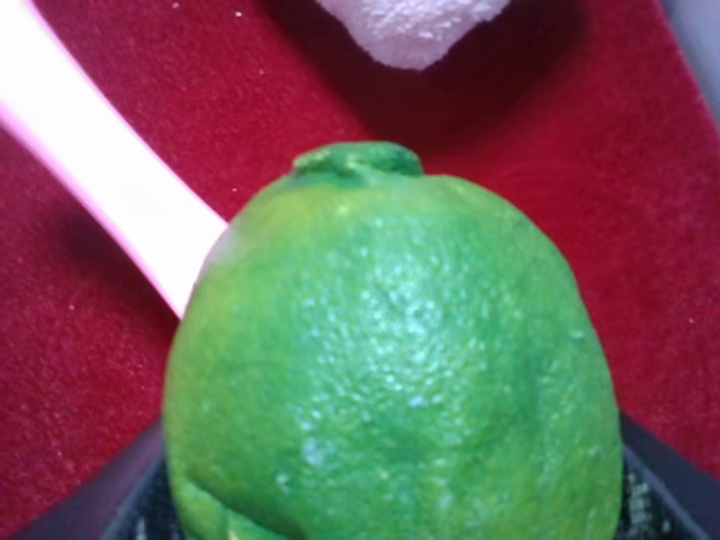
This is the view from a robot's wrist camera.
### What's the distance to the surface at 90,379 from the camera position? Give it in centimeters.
18.7

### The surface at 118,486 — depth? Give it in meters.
0.098

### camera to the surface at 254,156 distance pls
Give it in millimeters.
204

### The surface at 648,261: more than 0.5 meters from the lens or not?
No

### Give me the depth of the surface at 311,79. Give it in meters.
0.211

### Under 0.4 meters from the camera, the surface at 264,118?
Yes

